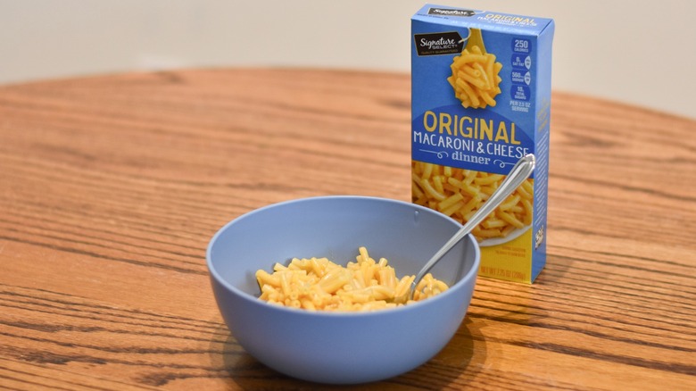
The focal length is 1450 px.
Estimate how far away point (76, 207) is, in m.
1.117
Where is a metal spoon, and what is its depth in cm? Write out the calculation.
Location: (476, 218)
Edges: (396, 302), (534, 155)
Size in pixels = sqrt((534 - 396)^2 + (302 - 155)^2) = 202 px
Physical size ≈ 12.8 cm
Depth = focal length * physical size / size in pixels = 1450 * 12.8 / 202 = 91.9 cm
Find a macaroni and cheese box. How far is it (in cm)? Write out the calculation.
Location: (483, 128)
Edges: (467, 10), (504, 278)
Size in pixels = sqrt((504 - 467)^2 + (278 - 10)^2) = 271 px
Physical size ≈ 18.0 cm
Depth = focal length * physical size / size in pixels = 1450 * 18.0 / 271 = 96.3 cm
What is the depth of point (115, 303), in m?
0.969
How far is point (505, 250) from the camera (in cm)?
99.0
